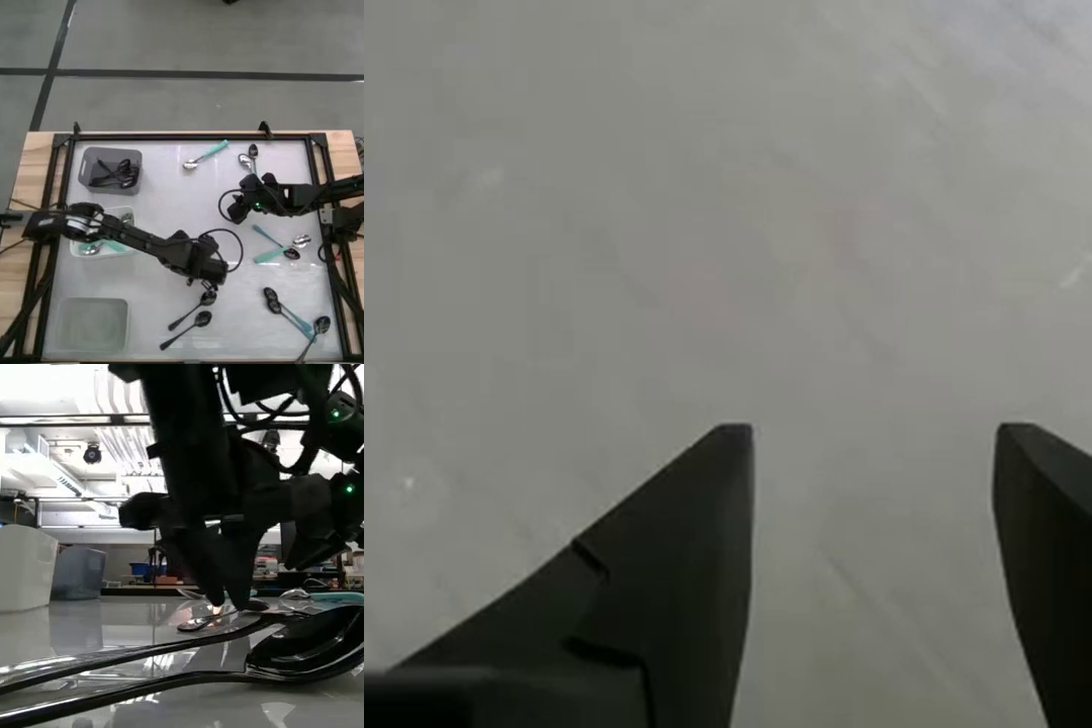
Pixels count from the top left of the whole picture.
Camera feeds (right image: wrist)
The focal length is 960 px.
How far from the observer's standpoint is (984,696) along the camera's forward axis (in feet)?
0.486

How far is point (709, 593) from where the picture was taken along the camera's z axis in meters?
0.074

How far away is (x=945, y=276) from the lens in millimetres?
175

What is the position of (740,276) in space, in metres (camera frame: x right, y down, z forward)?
(0.003, -0.016, 0.179)

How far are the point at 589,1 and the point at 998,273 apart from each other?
4.17 inches

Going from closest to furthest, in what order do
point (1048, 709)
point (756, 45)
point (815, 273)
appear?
point (1048, 709) → point (815, 273) → point (756, 45)

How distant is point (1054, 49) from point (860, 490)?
10.2cm

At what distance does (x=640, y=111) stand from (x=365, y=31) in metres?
0.065

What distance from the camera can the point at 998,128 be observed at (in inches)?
7.32

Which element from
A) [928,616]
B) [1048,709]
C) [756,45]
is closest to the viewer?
[1048,709]

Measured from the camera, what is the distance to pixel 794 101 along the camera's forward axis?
0.193 meters

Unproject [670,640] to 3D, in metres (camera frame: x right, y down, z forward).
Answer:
(-0.004, 0.018, 0.063)

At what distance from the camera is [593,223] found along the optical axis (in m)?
0.187

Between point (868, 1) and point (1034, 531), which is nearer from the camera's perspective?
point (1034, 531)

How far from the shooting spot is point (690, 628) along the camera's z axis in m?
0.068

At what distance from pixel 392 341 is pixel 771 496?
0.246 ft

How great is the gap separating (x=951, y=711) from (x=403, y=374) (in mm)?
110

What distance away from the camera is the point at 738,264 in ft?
0.592

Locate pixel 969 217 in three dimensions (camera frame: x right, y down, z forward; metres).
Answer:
(0.046, -0.028, 0.179)

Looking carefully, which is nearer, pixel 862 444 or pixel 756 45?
pixel 862 444

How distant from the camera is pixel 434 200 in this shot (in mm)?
192

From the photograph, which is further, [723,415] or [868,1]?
[868,1]

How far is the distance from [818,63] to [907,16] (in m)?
0.023
